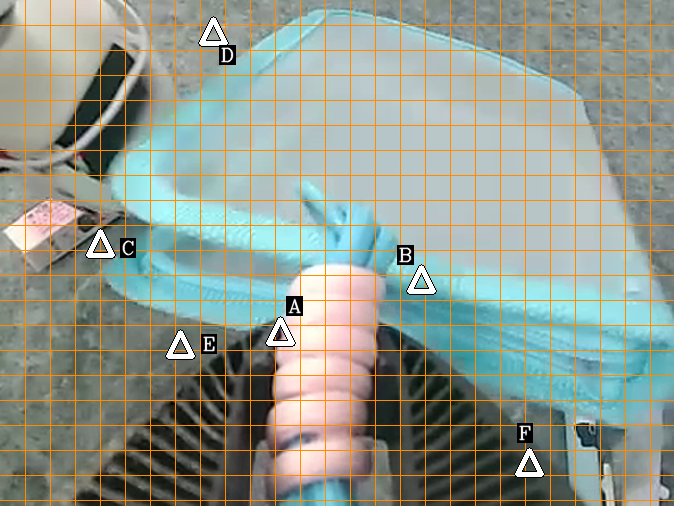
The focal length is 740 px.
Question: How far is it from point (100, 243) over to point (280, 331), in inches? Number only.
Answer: 7.8

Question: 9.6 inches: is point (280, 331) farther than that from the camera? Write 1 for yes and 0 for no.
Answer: 0

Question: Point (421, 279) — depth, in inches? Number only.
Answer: 6.4

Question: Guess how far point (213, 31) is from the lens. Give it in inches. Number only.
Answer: 15.1

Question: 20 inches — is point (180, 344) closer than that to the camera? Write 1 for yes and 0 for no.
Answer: 1

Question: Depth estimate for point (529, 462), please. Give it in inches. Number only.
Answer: 3.8

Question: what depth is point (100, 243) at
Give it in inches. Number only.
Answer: 12.3

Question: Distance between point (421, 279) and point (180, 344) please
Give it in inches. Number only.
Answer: 6.0

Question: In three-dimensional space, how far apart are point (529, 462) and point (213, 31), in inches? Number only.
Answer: 13.1

